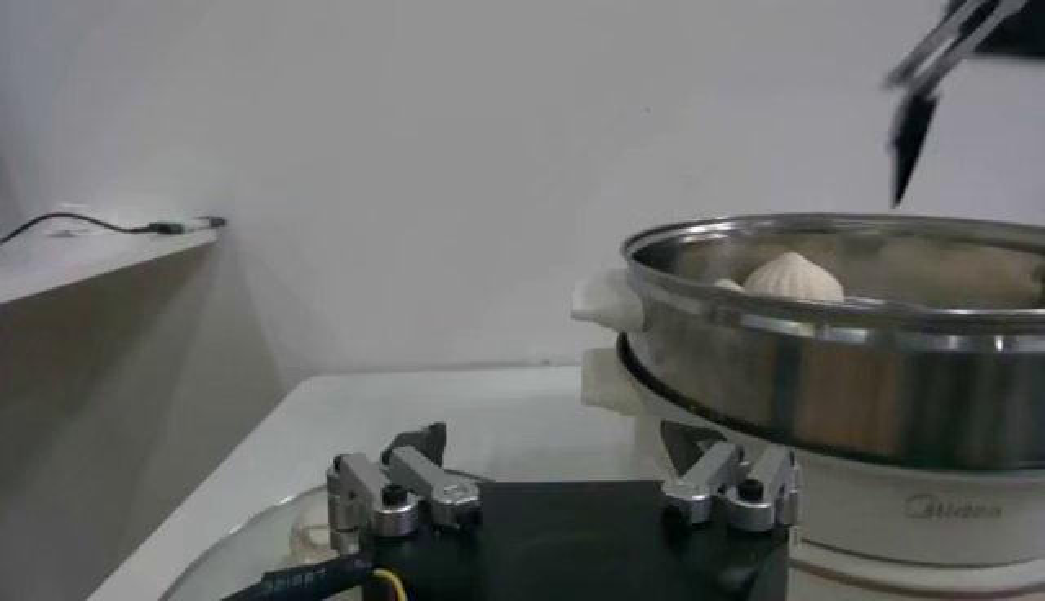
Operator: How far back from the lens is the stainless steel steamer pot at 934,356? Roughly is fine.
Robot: 0.22 m
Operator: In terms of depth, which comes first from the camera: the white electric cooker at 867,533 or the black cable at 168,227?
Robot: The white electric cooker
